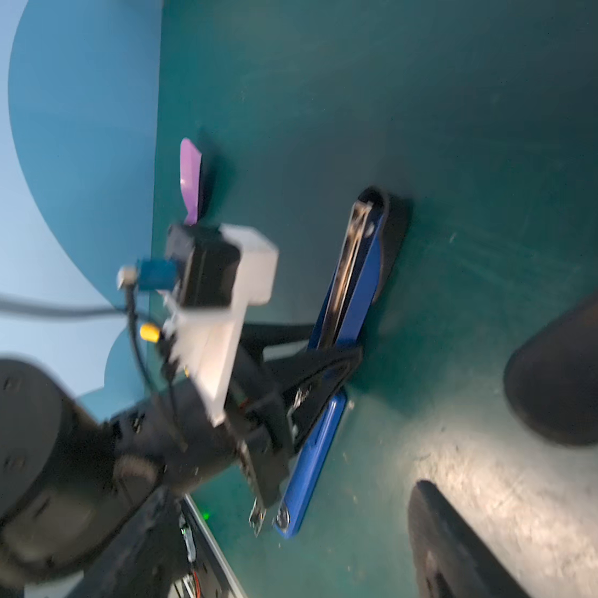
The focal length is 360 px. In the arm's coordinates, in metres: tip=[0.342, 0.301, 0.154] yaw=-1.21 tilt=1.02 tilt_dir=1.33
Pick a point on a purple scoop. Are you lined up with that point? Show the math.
Purple scoop: pixel (188, 151)
Spot straight below the gripper: (511, 409)
Error right in the picture: about -0.342 m
Error up in the picture: about 0.226 m
Picture right, in the arm's axes = (cos(yaw), sin(yaw)) = (cos(-1.21), sin(-1.21)) = (0.353, -0.936)
Picture up, in the arm's axes = (-sin(yaw), cos(yaw)) = (0.936, 0.353)
Move = error right * picture right + error up * picture up = -0.342 * (0.353, -0.936) + 0.226 * (0.936, 0.353) = (0.091, 0.400) m
New position = tip + move = (0.342, 0.301) + (0.091, 0.400) = (0.433, 0.701) m
Distance to move = sqrt(0.091^2 + 0.400^2) = 0.410 m
Lined up (within 0.02 m)? 0.410 >= 0.02, so no
